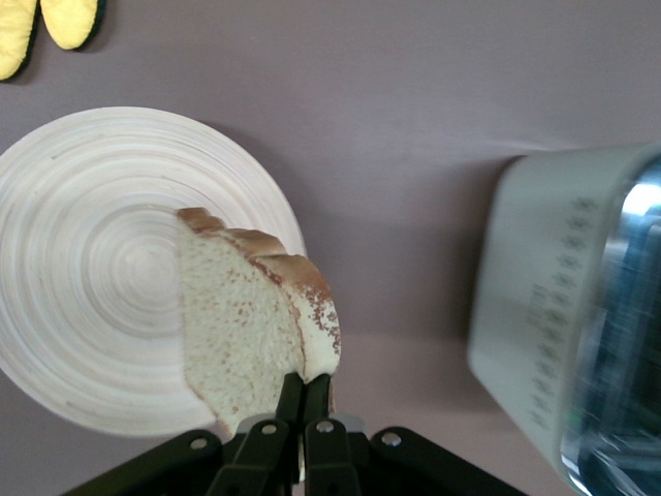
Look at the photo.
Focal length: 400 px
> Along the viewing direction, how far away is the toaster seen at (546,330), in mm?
around 288 mm
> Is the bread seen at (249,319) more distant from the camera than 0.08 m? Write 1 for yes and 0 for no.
1
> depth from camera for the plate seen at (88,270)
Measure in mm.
around 382 mm
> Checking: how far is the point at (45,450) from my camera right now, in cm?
around 42.7 cm
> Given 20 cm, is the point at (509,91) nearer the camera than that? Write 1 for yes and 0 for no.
0
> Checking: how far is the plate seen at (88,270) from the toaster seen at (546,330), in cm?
around 40.4 cm
